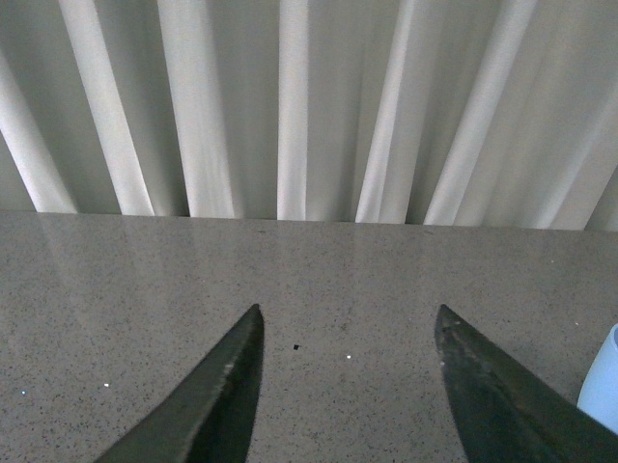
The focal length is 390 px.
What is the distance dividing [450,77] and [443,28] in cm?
7.6

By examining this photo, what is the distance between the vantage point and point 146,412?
0.356m

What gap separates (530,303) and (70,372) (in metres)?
0.551

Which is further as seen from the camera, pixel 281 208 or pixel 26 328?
pixel 281 208

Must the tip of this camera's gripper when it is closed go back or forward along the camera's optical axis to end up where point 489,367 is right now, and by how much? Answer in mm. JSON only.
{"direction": "back", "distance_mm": 27}

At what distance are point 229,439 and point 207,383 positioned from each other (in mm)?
13

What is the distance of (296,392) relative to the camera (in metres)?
0.380

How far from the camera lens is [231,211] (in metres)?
0.661

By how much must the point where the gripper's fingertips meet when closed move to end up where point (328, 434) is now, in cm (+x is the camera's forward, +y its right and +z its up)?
(24.3, 0.9, -15.6)

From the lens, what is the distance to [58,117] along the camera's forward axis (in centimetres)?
60.2

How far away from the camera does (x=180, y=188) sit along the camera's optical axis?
2.255ft

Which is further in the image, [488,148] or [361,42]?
[488,148]

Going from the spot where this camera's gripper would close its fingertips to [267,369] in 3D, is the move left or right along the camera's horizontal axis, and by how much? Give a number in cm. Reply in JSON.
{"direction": "left", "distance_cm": 5.1}

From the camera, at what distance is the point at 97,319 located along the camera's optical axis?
1.489 feet

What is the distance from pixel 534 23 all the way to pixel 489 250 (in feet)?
1.041

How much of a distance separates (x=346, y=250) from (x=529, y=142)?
0.334 metres

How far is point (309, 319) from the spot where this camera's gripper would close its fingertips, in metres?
0.373

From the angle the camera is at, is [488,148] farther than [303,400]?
Yes

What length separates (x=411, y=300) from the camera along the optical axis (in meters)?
0.502

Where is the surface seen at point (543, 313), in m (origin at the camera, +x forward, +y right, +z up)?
(0.488, 0.300, -0.098)

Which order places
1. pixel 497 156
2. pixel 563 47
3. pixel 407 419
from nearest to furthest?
pixel 407 419, pixel 563 47, pixel 497 156

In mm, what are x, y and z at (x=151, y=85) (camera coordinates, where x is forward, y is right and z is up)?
(571, -235, 227)

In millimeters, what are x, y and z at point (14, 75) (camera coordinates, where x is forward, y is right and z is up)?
(541, -417, 229)

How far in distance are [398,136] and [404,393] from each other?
1.178ft

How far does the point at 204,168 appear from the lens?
613mm

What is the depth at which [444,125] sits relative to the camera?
23.67 inches

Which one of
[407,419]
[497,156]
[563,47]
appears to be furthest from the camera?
[497,156]
